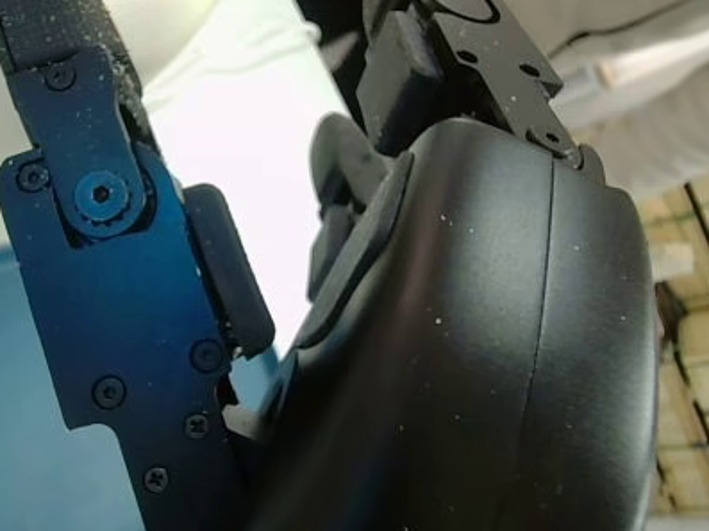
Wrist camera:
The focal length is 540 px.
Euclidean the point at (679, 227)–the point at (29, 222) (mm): 2922
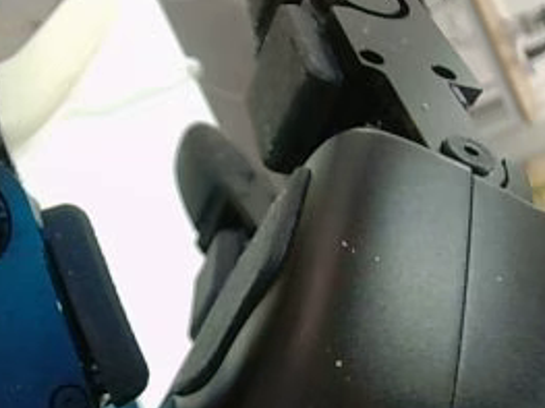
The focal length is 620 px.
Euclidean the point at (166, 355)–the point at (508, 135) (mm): 2856
